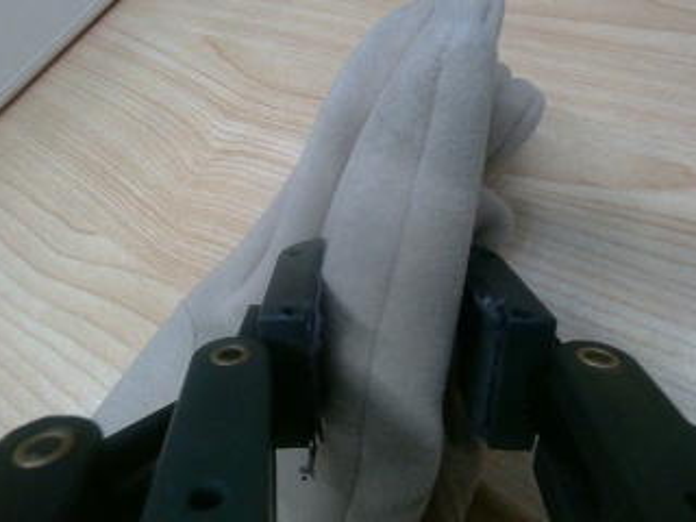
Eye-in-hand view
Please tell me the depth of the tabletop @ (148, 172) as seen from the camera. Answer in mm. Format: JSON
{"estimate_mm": 174}
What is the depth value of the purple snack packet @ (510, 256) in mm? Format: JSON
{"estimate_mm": null}
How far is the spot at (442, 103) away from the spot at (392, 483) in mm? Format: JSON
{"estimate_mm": 65}
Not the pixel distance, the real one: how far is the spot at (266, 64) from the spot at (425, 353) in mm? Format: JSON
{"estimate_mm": 150}
